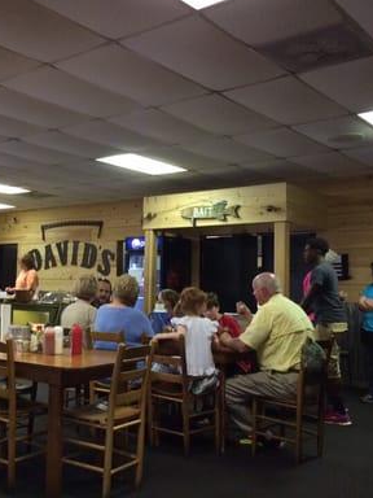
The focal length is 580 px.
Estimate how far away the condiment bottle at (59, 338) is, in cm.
390.3
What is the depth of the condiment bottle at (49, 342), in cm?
389.5
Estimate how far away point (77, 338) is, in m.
3.953
